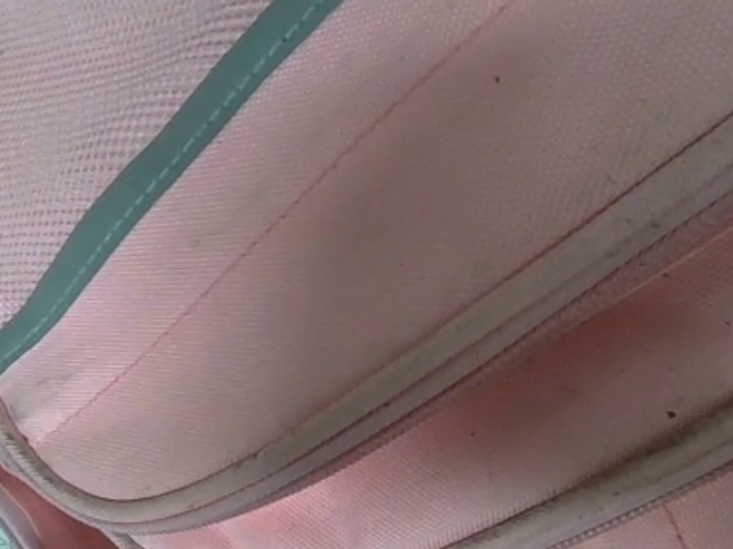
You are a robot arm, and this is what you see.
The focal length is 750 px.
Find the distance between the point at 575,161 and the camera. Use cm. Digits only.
10

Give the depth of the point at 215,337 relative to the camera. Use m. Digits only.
0.13

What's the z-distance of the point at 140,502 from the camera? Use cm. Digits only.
14

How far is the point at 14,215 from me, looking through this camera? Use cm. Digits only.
15

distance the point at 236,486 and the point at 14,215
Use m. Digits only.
0.08

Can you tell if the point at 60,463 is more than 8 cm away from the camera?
yes

